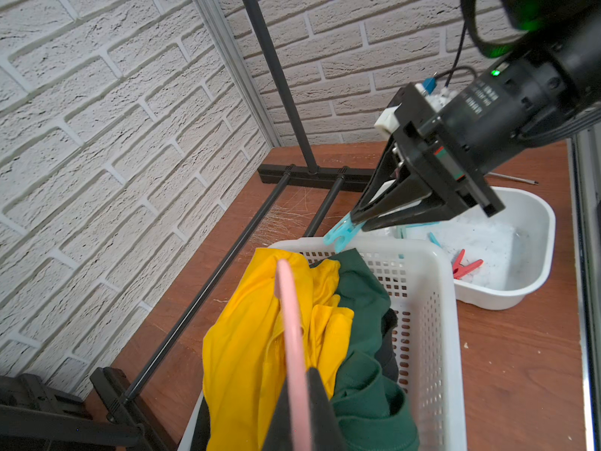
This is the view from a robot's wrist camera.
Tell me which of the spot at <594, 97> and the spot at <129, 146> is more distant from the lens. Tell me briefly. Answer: Probably the spot at <129, 146>.
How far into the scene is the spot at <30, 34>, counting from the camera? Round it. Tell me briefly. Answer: It's about 42 cm away.
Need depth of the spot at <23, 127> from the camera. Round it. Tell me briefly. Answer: Close to 43 cm.
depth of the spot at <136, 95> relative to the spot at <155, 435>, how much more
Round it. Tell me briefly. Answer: Estimated 18 cm.
